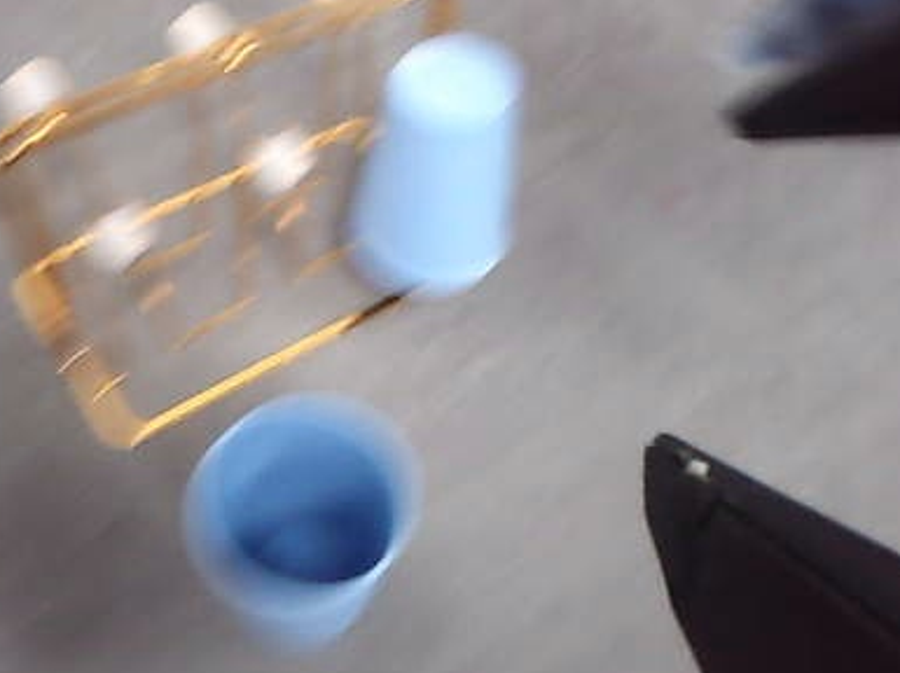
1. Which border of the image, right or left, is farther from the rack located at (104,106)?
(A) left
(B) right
B
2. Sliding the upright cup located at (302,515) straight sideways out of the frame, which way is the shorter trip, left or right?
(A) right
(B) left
B
